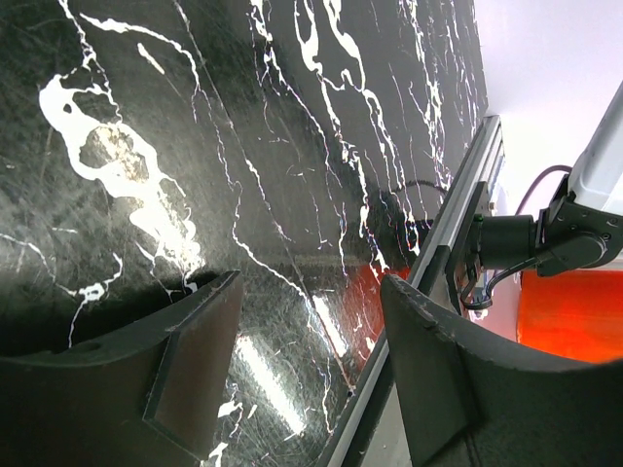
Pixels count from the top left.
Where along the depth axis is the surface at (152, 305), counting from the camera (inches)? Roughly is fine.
It's about 5 inches away.

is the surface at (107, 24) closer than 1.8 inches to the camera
No

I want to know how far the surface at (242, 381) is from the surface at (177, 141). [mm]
That's roughly 98 millimeters.

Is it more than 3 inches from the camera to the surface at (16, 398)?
No

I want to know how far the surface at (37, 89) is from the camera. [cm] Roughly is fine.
Roughly 10 centimeters.

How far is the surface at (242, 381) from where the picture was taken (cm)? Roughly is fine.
It's about 16 centimeters away.

